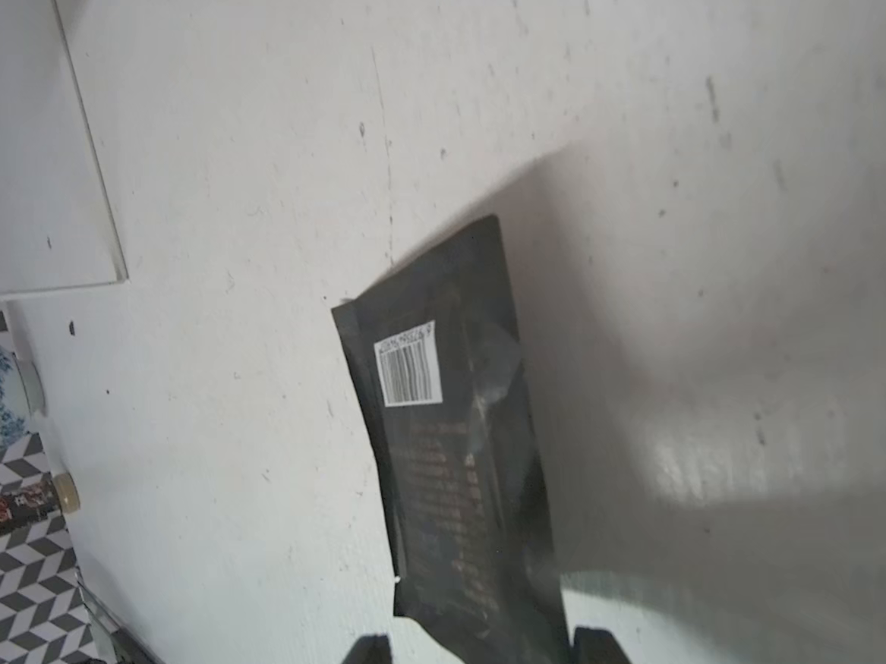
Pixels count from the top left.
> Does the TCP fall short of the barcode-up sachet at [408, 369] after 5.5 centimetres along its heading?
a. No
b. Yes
a.
